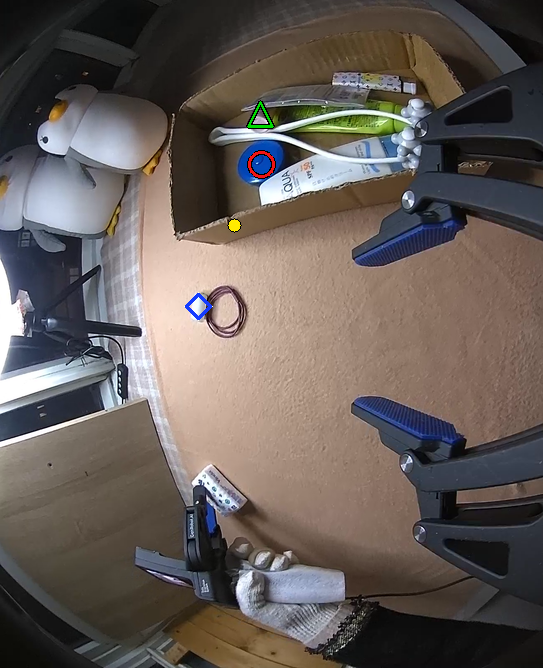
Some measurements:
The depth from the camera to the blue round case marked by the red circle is 200 mm.
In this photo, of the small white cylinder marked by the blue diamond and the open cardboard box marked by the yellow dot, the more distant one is the small white cylinder.
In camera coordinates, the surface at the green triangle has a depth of 164 mm.
